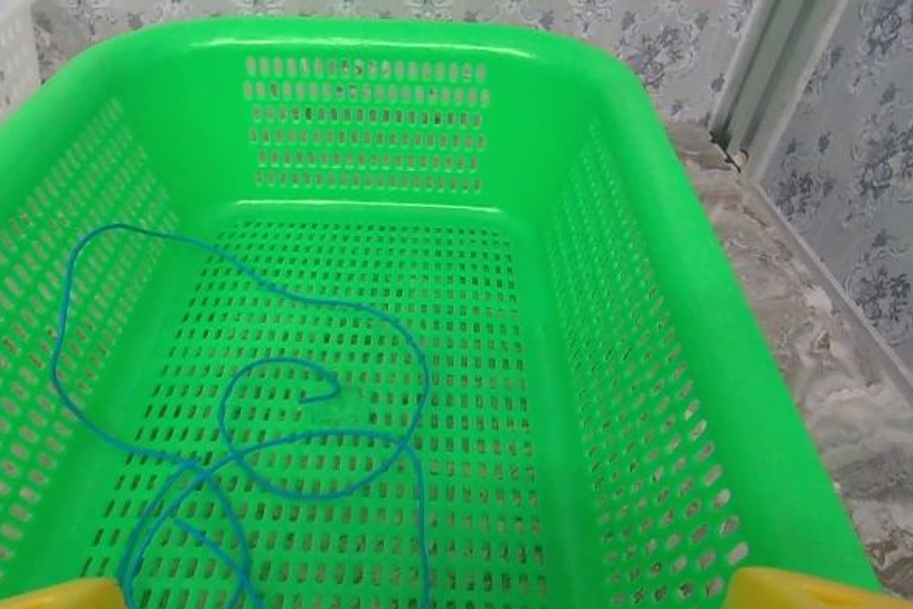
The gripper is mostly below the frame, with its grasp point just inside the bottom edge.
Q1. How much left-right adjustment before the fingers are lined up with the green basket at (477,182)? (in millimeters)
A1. To line the gripper up with the green basket at (477,182), it needs to move 34 mm right.

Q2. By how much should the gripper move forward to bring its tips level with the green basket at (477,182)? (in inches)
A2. The along-axis distance from the fingertips to the green basket at (477,182) works out to 11.8 in.

